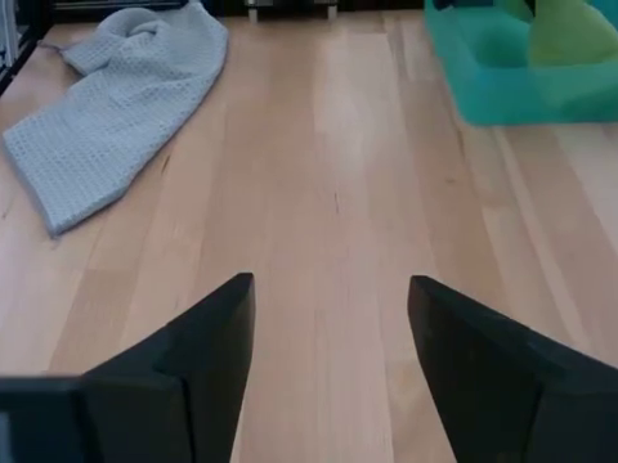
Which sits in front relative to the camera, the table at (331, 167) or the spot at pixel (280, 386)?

the spot at pixel (280, 386)

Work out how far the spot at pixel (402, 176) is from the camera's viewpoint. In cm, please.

38.7 centimetres

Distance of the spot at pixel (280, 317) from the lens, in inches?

12.0 inches

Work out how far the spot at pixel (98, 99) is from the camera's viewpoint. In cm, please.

46.4 centimetres

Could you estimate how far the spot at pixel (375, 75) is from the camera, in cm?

48.6 centimetres

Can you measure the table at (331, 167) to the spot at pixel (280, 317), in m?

0.159 metres

